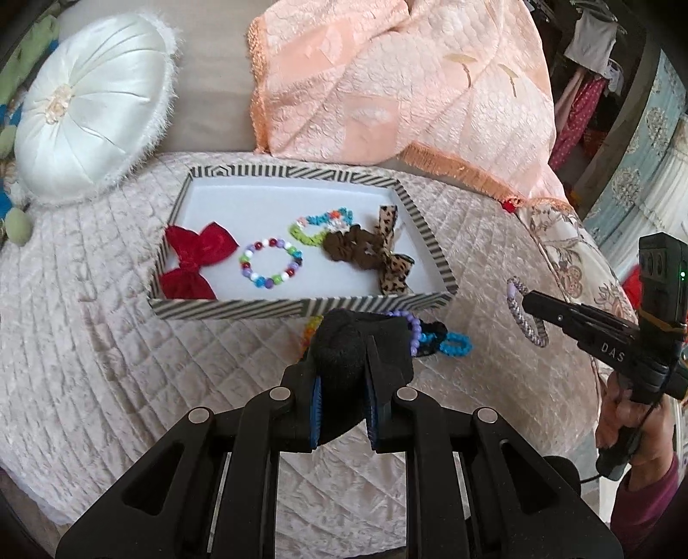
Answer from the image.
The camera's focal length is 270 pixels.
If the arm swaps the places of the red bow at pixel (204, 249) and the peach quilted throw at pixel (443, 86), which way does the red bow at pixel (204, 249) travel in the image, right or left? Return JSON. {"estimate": "right"}
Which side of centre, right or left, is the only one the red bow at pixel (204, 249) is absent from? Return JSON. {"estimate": "right"}
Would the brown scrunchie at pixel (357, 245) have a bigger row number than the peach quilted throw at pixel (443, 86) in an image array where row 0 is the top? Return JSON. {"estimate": "yes"}
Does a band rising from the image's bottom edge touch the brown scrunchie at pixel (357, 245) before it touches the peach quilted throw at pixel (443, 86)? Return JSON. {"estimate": "yes"}
